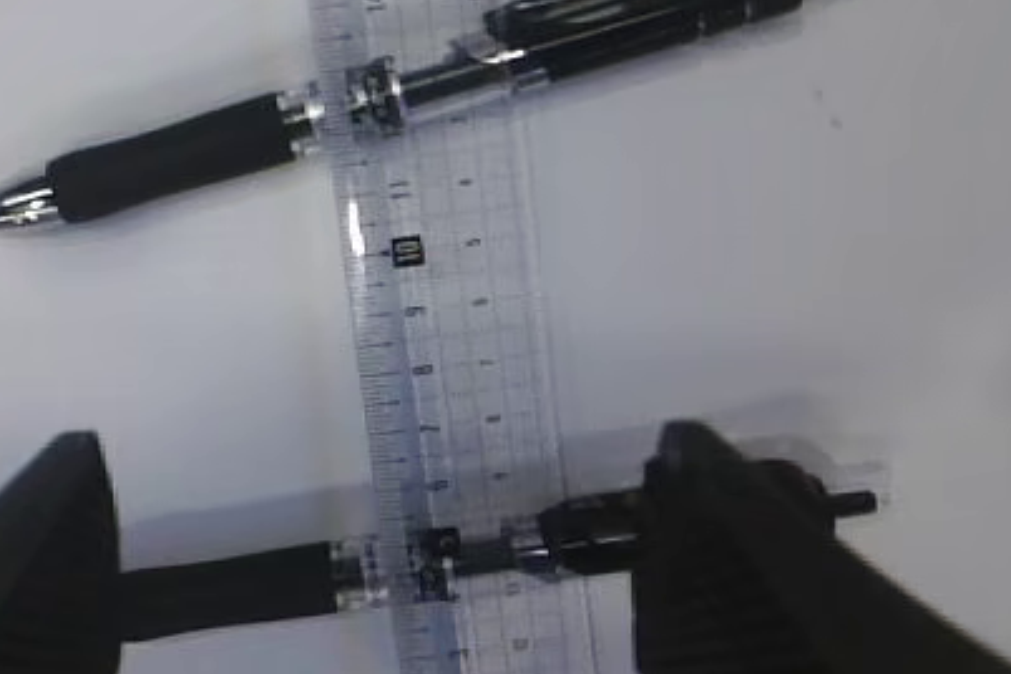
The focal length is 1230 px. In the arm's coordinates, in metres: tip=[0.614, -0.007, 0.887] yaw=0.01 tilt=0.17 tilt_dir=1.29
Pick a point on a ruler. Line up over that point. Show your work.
Ruler: pixel (431, 378)
Spot straight below the gripper: (336, 217)
Error right in the picture ≈ 0.017 m
Error up in the picture ≈ -0.028 m
Picture right, in the arm's axes = (cos(yaw), sin(yaw)) = (cos(0.01), sin(0.01)) = (1.000, 0.010)
Picture up, in the arm's axes = (-sin(yaw), cos(yaw)) = (-0.010, 1.000)
Move = error right · picture right + error up · picture up = 0.017 · (1.000, 0.010) + (-0.028) · (-0.010, 1.000) = (0.017, -0.028) m
Target = tip + move = (0.614, -0.007) + (0.017, -0.028) = (0.631, -0.035) m
Distance to move = √(0.017² + (-0.028)²) = 0.033 m
Lined up to begin with (within 0.02 m)? 0.033 ≥ 0.02, so no
